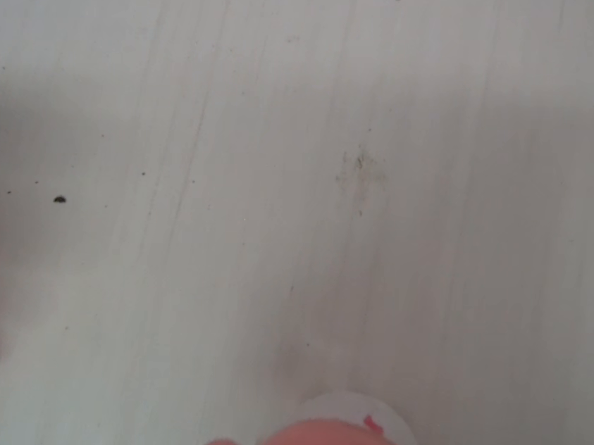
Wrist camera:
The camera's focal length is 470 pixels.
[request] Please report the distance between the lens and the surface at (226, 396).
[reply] 129 millimetres
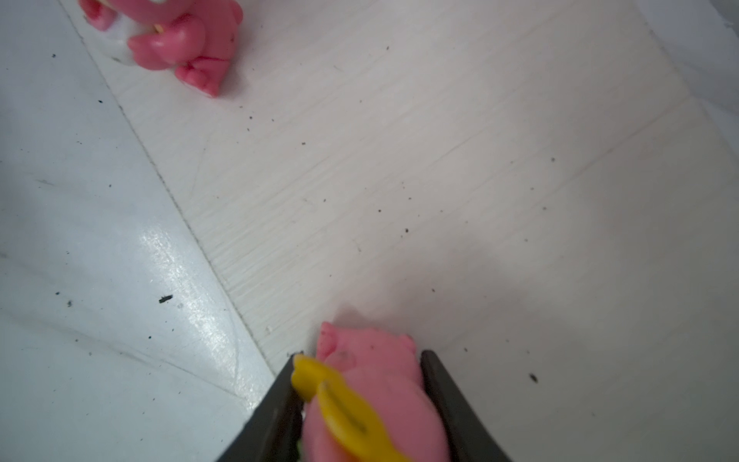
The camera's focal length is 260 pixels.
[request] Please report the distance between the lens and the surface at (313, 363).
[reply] 72 millimetres
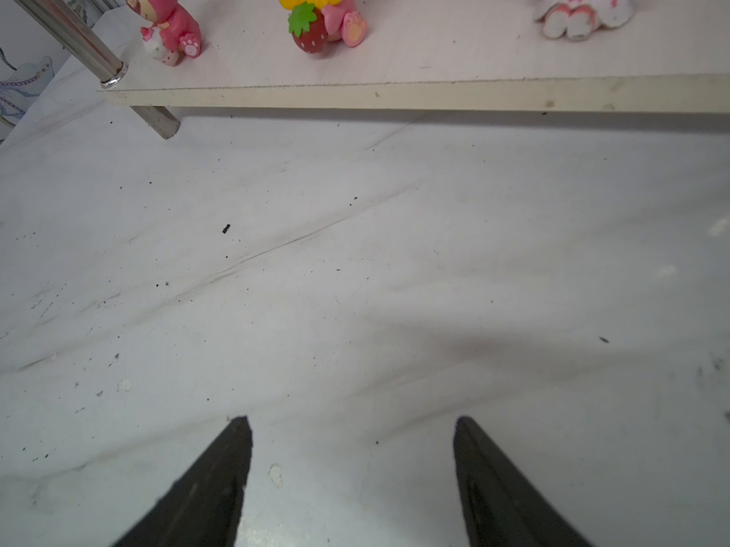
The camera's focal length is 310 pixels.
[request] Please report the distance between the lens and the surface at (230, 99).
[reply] 210 millimetres
